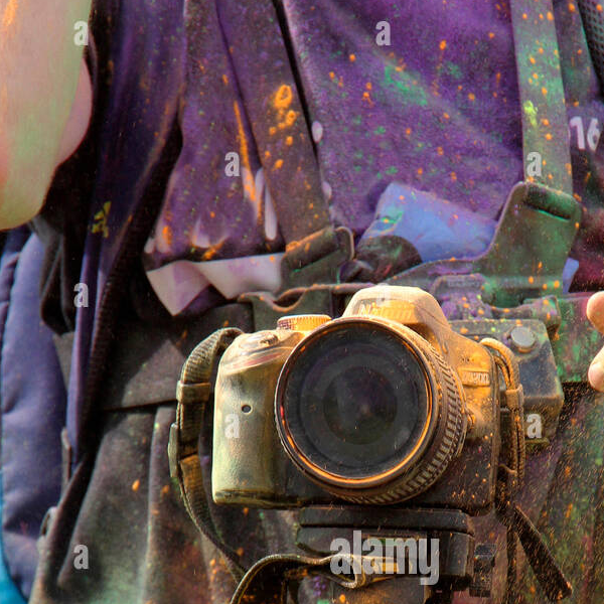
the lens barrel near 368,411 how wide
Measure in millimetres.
Approximately 68 mm.

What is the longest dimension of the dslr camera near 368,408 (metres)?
Looks like 0.132 m.

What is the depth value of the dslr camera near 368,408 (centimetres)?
Around 80.7 cm.

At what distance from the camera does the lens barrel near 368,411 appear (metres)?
I'd say 0.807 m.

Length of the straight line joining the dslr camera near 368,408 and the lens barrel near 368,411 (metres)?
They're about 0.001 m apart.

